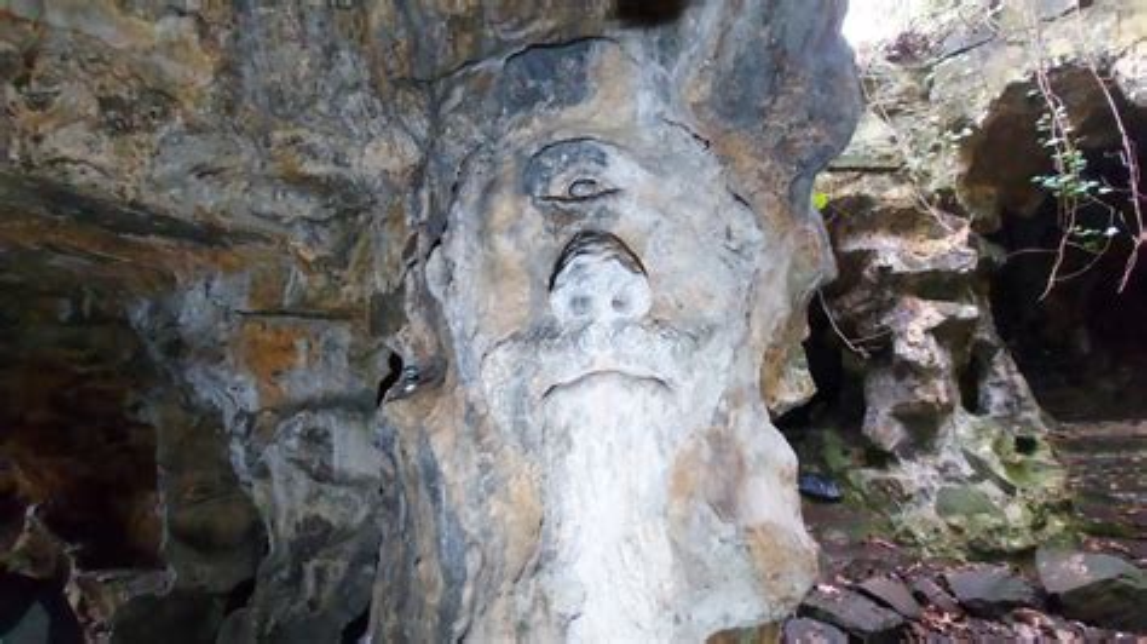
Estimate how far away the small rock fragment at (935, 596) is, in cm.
446.9
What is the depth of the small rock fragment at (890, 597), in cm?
440.6
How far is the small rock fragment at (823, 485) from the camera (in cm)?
556.4
